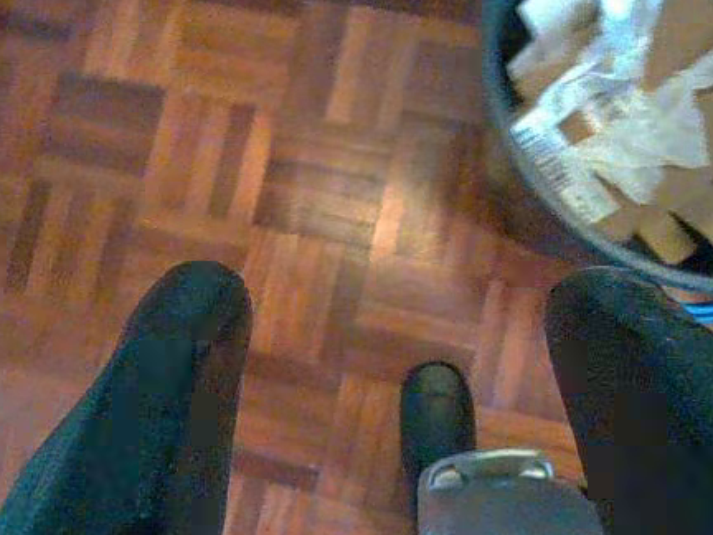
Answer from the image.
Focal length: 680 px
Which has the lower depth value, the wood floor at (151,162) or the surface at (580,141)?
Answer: the surface at (580,141)
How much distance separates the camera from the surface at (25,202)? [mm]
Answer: 692 mm
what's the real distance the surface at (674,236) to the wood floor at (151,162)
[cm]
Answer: 49 cm
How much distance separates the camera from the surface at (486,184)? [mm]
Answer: 659 mm
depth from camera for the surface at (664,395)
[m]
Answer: 0.07 m
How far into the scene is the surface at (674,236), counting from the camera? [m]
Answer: 0.49 m
